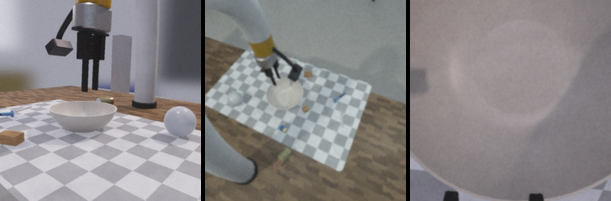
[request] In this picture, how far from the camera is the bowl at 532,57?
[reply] 17.6 centimetres
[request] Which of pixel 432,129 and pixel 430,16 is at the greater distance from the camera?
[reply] pixel 432,129
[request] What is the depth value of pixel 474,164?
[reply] 17.7 centimetres
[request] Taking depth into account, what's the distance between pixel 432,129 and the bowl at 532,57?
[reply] 8.3 centimetres
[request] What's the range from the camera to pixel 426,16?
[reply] 14.1 centimetres
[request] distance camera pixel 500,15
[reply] 16.4 centimetres
